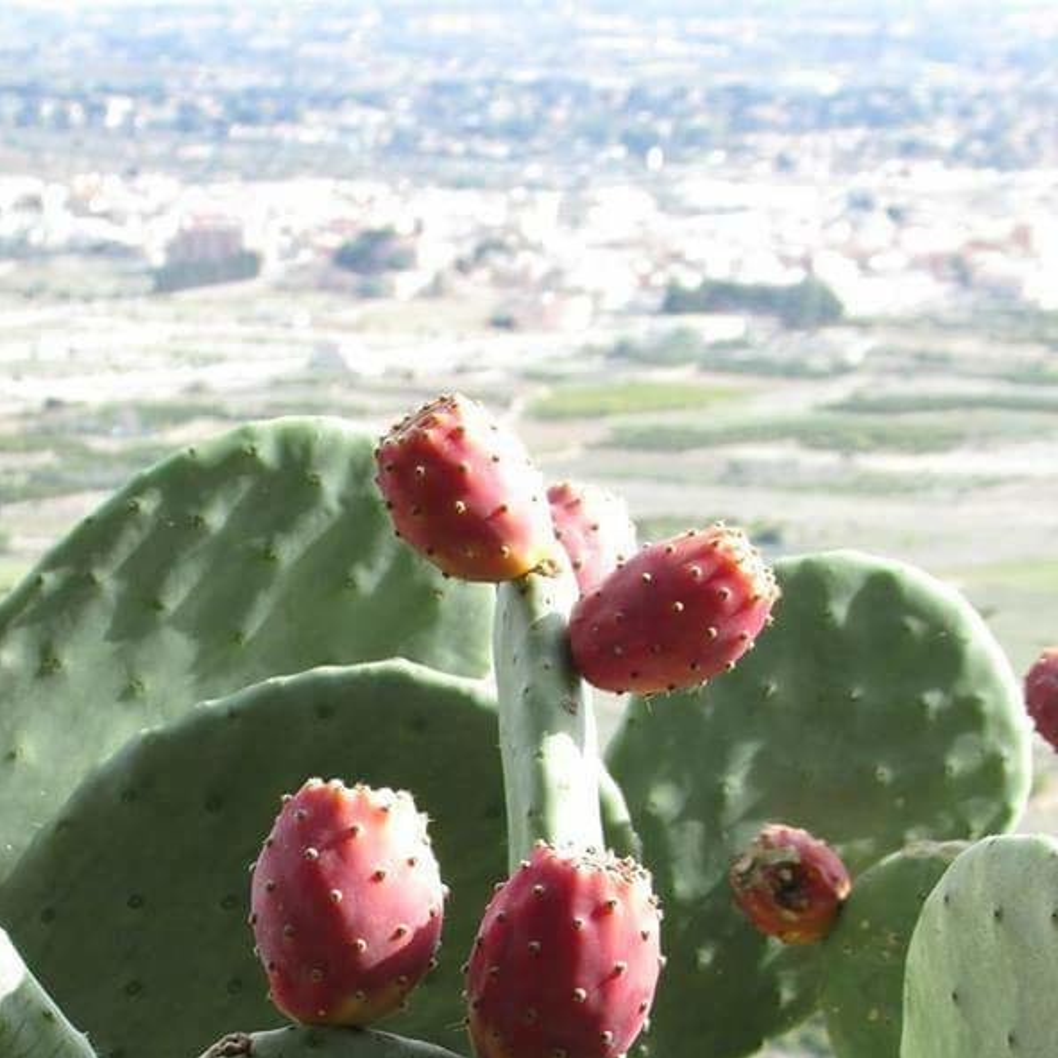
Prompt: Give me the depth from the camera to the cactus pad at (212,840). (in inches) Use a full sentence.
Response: Measured from the camera, the cactus pad at (212,840) is 52.2 inches away.

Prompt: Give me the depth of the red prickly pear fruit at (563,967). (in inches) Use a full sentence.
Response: Measured from the camera, the red prickly pear fruit at (563,967) is 41.7 inches away.

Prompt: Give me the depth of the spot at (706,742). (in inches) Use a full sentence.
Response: Measured from the camera, the spot at (706,742) is 58.6 inches away.

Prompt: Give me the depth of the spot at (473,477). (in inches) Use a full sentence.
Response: Measured from the camera, the spot at (473,477) is 46.5 inches away.

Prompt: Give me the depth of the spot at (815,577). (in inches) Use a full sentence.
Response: Measured from the camera, the spot at (815,577) is 58.4 inches away.

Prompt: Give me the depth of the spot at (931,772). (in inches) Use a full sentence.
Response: Measured from the camera, the spot at (931,772) is 58.4 inches away.

